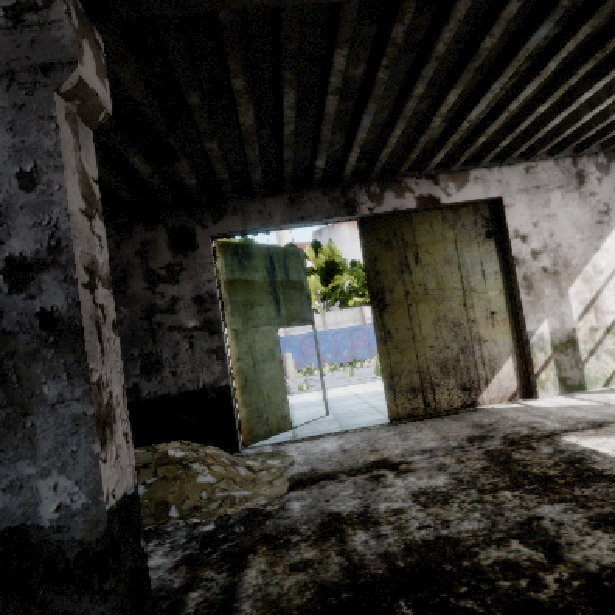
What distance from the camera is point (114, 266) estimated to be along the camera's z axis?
8.91 metres

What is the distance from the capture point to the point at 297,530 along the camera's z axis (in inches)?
185

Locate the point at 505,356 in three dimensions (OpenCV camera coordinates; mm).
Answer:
(3830, 941, 9371)

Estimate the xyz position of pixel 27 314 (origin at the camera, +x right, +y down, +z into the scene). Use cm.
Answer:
(-145, 4, 267)

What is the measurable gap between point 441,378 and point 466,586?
20.7 feet

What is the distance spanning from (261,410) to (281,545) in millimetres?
5221

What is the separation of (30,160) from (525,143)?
26.1 ft

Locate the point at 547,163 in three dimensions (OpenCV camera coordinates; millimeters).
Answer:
(4680, -2788, 9397)

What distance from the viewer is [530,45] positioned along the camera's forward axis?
17.1 ft

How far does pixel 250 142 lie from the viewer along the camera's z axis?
6.74 metres

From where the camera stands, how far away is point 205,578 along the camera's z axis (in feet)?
13.2

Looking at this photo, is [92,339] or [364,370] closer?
[92,339]

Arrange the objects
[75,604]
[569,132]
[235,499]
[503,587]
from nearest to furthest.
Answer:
1. [75,604]
2. [503,587]
3. [235,499]
4. [569,132]

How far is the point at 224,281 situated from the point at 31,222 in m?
6.66

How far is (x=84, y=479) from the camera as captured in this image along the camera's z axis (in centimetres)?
262

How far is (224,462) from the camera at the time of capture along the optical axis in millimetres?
6847

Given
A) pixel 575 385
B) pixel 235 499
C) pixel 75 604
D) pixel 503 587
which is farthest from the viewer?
pixel 575 385

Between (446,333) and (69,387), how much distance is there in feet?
25.5

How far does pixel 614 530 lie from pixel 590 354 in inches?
253

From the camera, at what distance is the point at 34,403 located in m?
2.64

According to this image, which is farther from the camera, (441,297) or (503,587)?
(441,297)

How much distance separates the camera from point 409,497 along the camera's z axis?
5042 millimetres

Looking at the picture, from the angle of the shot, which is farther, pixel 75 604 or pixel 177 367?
pixel 177 367
